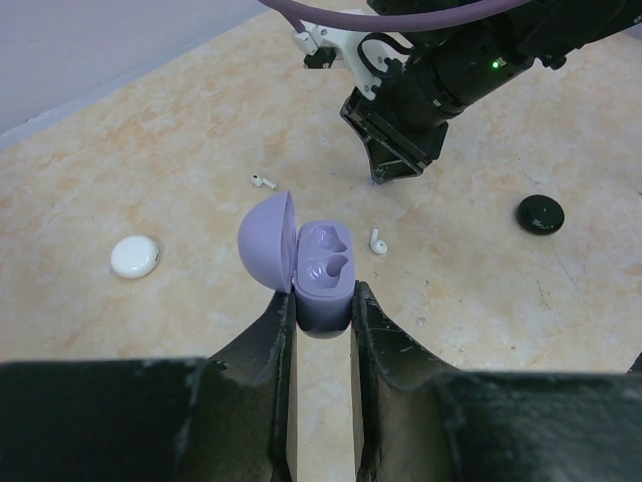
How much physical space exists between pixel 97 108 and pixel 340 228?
0.56 meters

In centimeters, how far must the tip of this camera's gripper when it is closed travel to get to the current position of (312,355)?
24.4

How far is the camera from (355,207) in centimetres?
45.9

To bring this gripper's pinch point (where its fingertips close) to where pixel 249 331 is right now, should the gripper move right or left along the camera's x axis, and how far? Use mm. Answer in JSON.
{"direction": "left", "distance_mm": 20}

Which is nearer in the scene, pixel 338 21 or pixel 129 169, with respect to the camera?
pixel 338 21

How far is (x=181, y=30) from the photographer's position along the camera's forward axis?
0.60 meters

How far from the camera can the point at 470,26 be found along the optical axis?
26.5 cm

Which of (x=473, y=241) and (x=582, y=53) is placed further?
(x=582, y=53)

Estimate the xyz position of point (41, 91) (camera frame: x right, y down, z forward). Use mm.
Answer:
(-387, -203, 527)

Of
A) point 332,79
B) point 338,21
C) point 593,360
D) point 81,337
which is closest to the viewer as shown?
point 338,21

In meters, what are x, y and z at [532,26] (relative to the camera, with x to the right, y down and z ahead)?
(0.126, -0.131, 0.236)

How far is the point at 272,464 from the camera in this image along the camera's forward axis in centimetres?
8.1

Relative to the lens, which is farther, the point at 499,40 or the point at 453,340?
the point at 453,340

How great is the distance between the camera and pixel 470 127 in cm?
51.8

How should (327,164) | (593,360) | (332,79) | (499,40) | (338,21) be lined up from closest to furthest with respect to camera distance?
(338,21) < (499,40) < (593,360) < (327,164) < (332,79)

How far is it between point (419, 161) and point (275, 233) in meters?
0.27

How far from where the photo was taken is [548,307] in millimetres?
393

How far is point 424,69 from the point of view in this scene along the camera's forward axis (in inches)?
11.99

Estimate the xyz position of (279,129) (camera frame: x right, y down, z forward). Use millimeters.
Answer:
(-63, -151, 525)

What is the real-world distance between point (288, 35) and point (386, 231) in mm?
392

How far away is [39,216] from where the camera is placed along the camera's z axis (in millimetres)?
465

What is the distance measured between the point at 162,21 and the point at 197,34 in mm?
60

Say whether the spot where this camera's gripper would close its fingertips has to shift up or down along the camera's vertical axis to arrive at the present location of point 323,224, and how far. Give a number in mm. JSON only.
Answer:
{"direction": "up", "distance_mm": 26}

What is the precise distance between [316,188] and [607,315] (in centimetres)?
33.5

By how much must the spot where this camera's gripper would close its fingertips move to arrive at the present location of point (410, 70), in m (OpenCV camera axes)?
(0.068, -0.157, 0.167)

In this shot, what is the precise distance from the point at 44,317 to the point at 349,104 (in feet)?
1.23

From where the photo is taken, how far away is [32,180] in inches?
19.41
